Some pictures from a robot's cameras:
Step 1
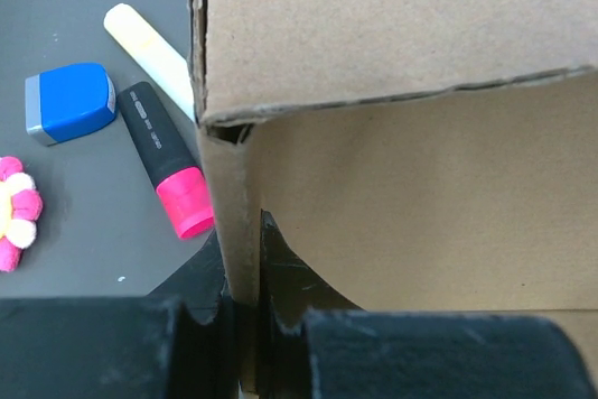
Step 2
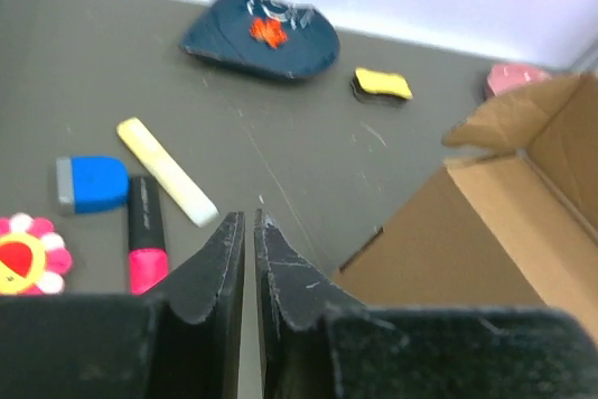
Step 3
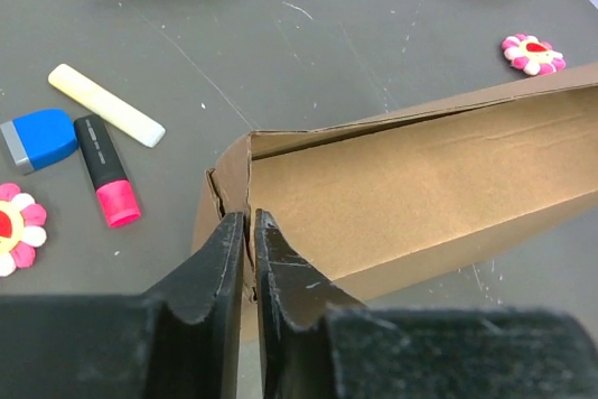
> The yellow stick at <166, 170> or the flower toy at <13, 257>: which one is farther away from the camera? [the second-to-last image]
It would be the yellow stick.
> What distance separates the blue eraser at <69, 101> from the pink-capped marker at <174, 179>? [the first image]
Straight line: 8.6 centimeters.
